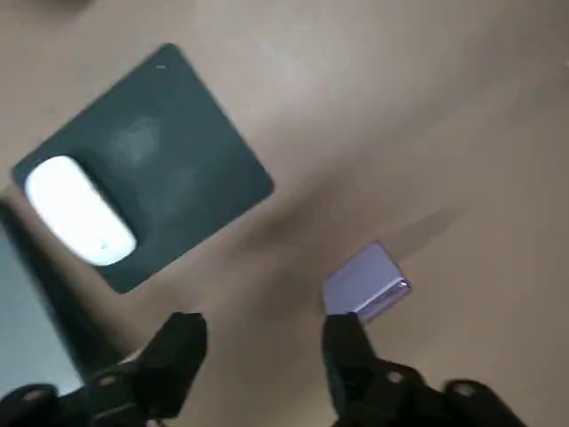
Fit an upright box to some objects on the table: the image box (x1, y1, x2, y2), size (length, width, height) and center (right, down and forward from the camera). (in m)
1. purple box: [324, 242, 412, 323], [0.073, 0.019, 0.086], [0.069, 0.065, 0.318] m

